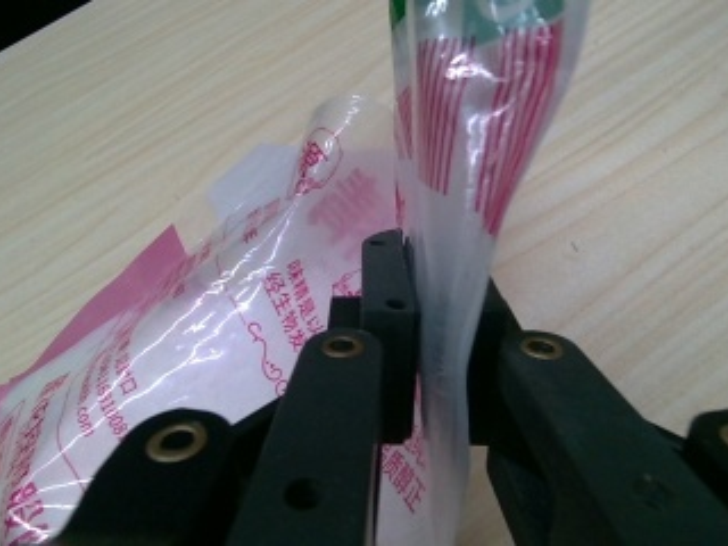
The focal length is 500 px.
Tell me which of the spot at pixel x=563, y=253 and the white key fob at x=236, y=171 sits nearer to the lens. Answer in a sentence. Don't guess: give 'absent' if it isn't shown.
absent
